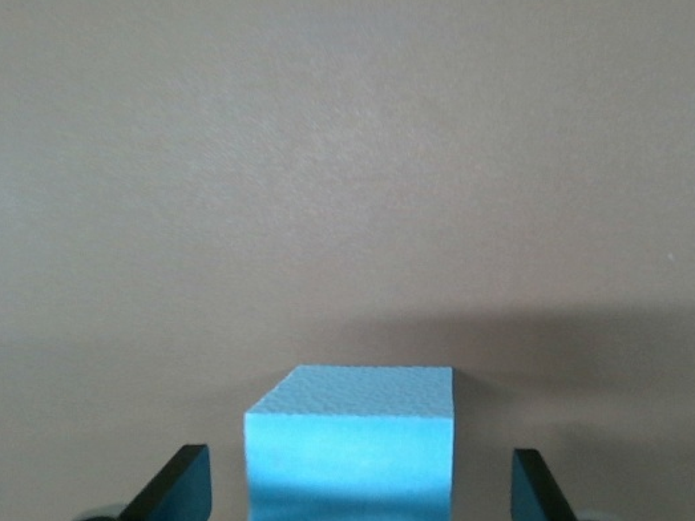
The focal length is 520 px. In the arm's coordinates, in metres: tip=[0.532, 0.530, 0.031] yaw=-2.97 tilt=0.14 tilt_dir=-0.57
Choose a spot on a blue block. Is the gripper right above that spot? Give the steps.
Blue block: pixel (350, 416)
Going straight down, the gripper lands at: (365, 459)
Offset right in the picture ≈ 0.000 m
Offset up in the picture ≈ 0.021 m
Picture right, in the arm's axes = (cos(yaw), sin(yaw)) = (cos(-2.97), sin(-2.97)) = (-0.985, -0.171)
Picture up, in the arm's axes = (-sin(yaw), cos(yaw)) = (0.171, -0.985)
Move = offset right × picture right + offset up × picture up = 0.000 × (-0.985, -0.171) + 0.021 × (0.171, -0.985) = (0.004, -0.021) m
Target = tip + move = (0.532, 0.530) + (0.004, -0.021) = (0.536, 0.509) m
Length of the move = √(0.004² + (-0.021)²) = 0.021 m
Lined up (within 0.02 m)? 0.021 ≥ 0.02, so no
